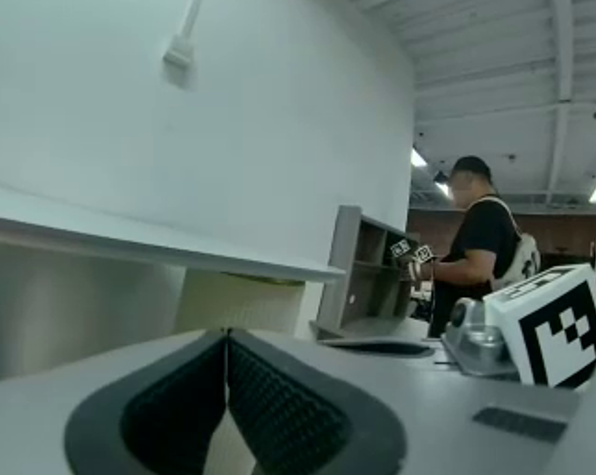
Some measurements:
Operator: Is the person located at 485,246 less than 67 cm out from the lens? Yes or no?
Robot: No
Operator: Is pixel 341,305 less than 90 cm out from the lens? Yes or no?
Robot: No
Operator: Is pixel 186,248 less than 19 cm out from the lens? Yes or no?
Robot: No
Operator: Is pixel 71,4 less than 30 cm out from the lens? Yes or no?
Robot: No
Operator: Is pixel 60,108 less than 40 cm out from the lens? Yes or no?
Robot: No
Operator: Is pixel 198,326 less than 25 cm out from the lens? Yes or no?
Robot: No
